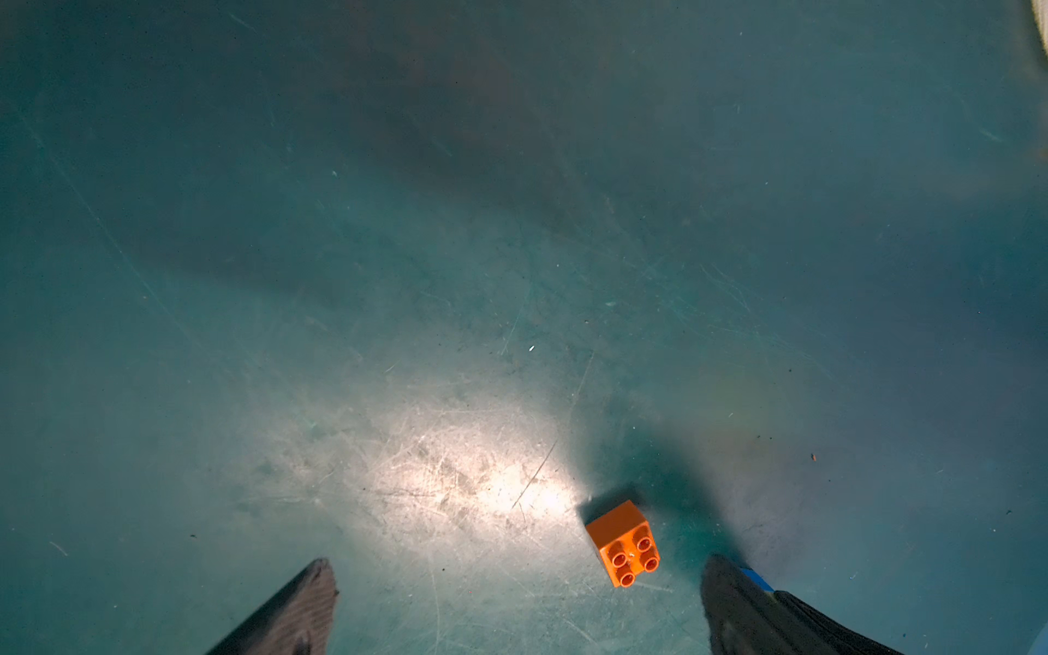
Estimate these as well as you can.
How far away from the viewer does the orange lego brick sit?
[A] 20.5 cm
[B] 41.9 cm
[C] 10.0 cm
=> A
With the gripper opened to 6 cm, will the orange lego brick fit between the fingers?
[A] Yes
[B] No
=> A
